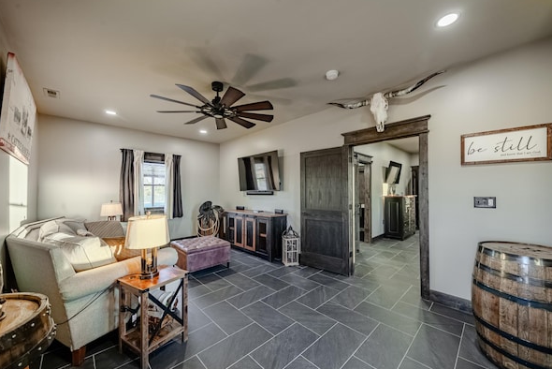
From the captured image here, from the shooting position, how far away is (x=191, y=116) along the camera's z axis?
4288 mm

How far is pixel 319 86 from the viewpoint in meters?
3.02

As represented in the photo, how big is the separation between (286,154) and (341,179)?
1.41 meters

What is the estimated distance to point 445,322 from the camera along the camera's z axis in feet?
7.37

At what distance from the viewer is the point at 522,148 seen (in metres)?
2.14

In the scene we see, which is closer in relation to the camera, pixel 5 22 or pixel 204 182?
pixel 5 22

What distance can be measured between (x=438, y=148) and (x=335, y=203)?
1592 millimetres

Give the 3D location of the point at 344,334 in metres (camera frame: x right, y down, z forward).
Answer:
(0.66, 1.44, 2.09)

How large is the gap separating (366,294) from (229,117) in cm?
299

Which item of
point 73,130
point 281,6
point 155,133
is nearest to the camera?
point 281,6

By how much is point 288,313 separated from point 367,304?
97 centimetres

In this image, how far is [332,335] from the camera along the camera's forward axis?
2082mm

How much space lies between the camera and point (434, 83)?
106 inches

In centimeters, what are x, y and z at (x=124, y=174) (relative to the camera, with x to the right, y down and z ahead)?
(-333, -21, 496)

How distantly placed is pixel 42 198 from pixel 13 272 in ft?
8.99

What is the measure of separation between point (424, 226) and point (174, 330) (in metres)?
2.96

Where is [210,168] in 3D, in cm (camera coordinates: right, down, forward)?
(-191, -47, 649)

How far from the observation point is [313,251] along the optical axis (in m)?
3.92

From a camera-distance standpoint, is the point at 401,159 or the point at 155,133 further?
the point at 401,159

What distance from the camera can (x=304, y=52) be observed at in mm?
2303

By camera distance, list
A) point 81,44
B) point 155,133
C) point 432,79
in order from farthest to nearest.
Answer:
1. point 155,133
2. point 432,79
3. point 81,44

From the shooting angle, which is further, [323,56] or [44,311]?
[323,56]

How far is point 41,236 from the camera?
2.36 m
